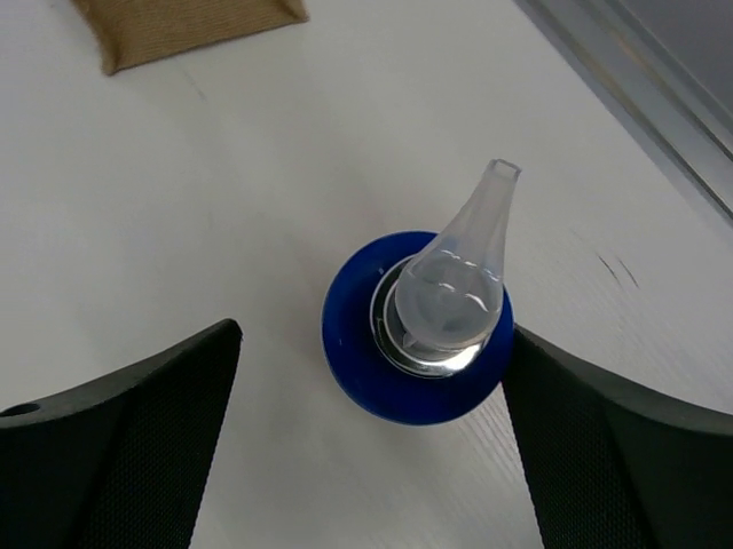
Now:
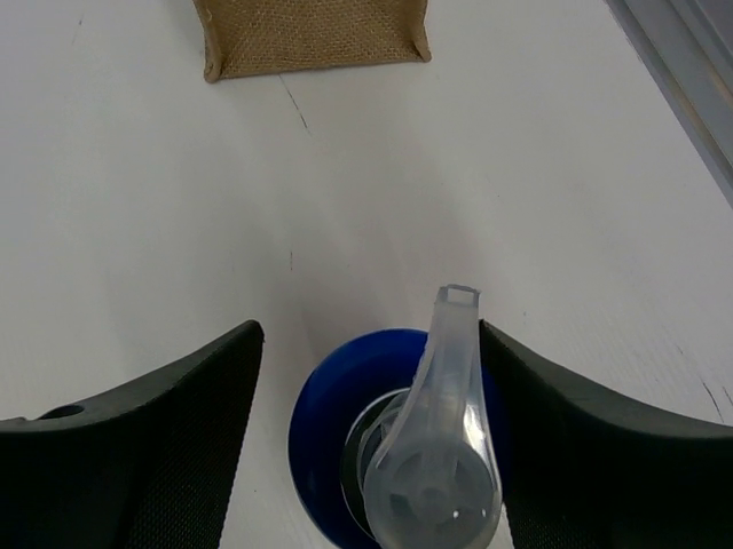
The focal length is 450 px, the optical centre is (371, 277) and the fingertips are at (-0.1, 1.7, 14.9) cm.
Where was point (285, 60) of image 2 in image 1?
[173, 41]
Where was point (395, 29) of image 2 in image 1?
out of view
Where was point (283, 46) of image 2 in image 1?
[167, 28]
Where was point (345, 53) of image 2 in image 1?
[227, 25]
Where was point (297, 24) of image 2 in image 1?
[175, 5]
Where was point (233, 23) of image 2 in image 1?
[115, 14]
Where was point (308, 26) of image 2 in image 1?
[186, 5]
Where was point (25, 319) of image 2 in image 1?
out of view
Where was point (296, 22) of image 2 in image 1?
[173, 3]
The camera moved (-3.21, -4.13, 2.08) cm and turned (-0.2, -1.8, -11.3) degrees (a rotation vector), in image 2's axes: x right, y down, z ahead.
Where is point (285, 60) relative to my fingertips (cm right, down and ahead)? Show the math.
Match in image 1: (173, 41)
Lens distortion: small
Corrected for the turn = (173, 41) rotated by (0.2, 1.8, 11.3) degrees = (239, 9)
Parallax in y = 9 − 60 = -51 px
Pixels from centre = 9 − 277 = -268 px
Depth = (focal length × move down − pixels from centre × move ahead) / parallax = (450 × (-4.13) − (-268) × 2.08) / (-51) = (-1858.5 − (-557.44)) / (-51) = -1301.06 / (-51) = 25.5 cm
Right of the camera ≈ -4.9 cm
Down from the camera ≈ -12.5 cm
From the fingertips = (right, down, depth) − fingertips = (-4.9, -12.5, 25.5) − (-0.1, 1.7, 14.9) = (-4.8, -14.2, 10.6) cm
Between the fingers? no
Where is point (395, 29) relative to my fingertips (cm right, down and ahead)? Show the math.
Match in image 1: out of view, so can't triangulate
Estimated depth ≈ 24.5 cm
Right of the camera ≈ 1.3 cm
Down from the camera ≈ -13.7 cm
From the fingertips = (right, down, depth) − fingertips = (1.3, -13.7, 24.5) − (-0.1, 1.7, 14.9) = (1.4, -15.4, 9.6) cm
Between the fingers? no
